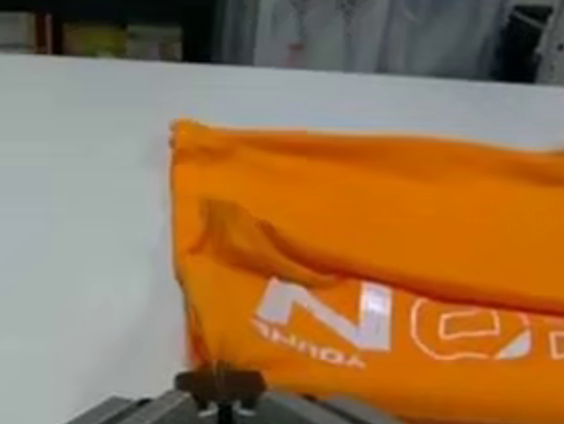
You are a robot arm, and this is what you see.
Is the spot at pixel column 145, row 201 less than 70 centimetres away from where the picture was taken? Yes
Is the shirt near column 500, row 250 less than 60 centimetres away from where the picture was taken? Yes
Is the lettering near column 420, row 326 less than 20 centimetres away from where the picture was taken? No
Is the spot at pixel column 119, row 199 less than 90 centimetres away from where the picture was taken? Yes
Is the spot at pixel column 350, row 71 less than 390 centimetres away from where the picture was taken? Yes
